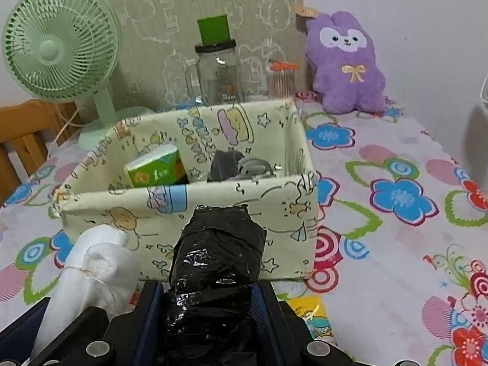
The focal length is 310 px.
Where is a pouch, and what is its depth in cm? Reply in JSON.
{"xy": [98, 274], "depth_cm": 13.7}
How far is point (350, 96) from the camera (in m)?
0.459
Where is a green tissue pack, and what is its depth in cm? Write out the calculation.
Pixel: (156, 168)
Opposite edges: (125, 173), (181, 162)
Apparent span = √((181 - 125)² + (173 - 162)²) = 57 px
True span ≈ 5.4 cm
Distance from the camera = focal length × true span / apparent span = 310 × 5.4 / 57 = 29.4 cm
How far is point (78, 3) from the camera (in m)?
0.358
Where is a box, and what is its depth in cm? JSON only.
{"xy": [118, 214], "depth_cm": 21.3}
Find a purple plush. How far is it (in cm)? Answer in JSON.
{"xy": [348, 60], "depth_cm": 44.7}
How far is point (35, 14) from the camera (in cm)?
35.5
